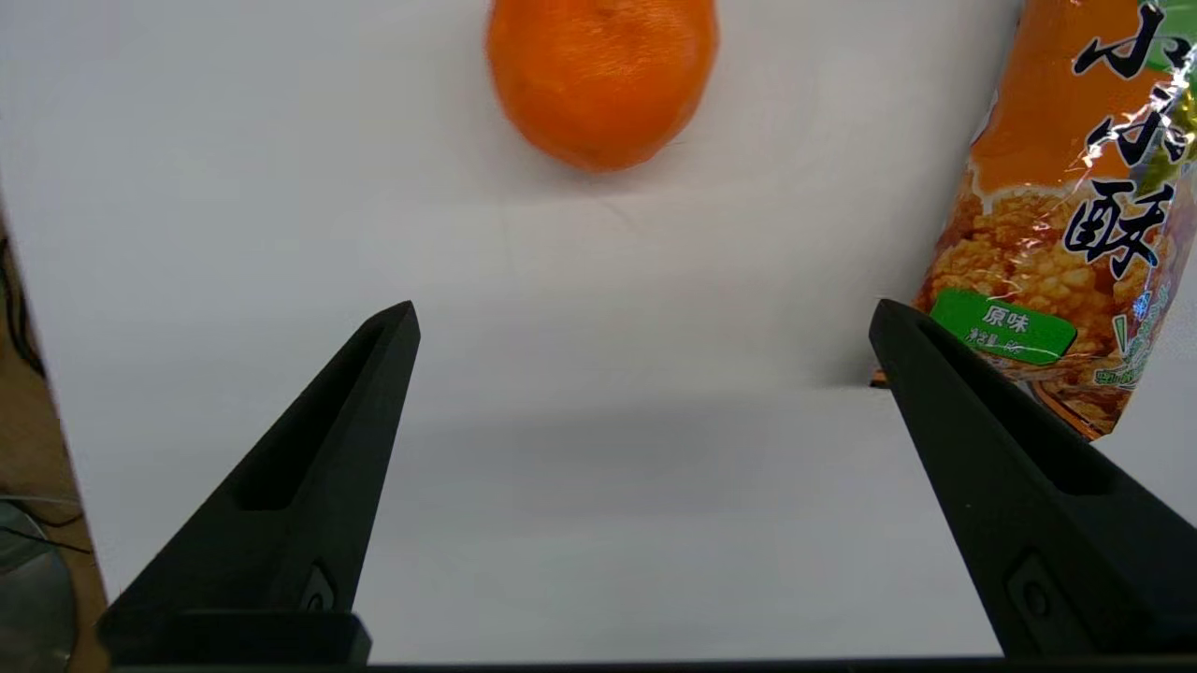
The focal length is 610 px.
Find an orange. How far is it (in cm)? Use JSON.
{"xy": [601, 80], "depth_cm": 16.6}
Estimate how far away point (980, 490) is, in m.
0.087
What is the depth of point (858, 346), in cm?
25.2
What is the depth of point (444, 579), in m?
0.277
